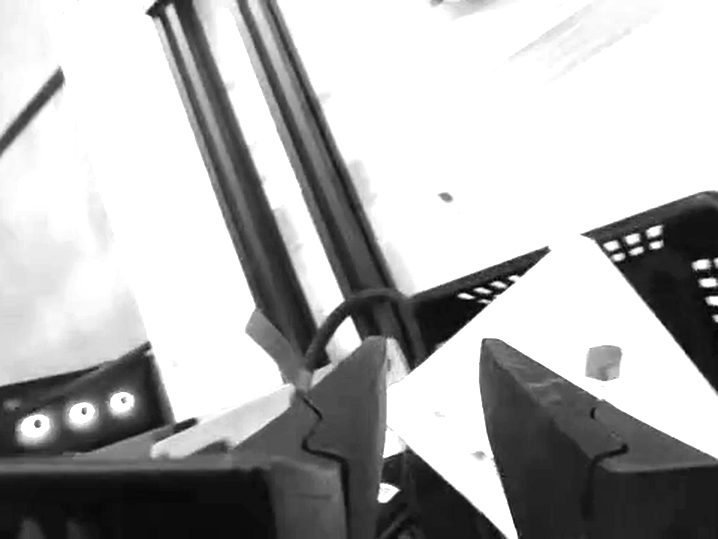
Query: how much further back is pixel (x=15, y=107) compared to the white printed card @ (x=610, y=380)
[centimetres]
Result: 172.3
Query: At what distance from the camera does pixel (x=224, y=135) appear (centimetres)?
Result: 31.5
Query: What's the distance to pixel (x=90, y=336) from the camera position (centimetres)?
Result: 167.9
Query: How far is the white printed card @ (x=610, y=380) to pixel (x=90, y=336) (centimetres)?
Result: 181.2
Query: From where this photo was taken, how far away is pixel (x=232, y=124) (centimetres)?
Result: 31.9
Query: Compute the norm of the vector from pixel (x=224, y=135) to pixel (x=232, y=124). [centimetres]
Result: 1.0
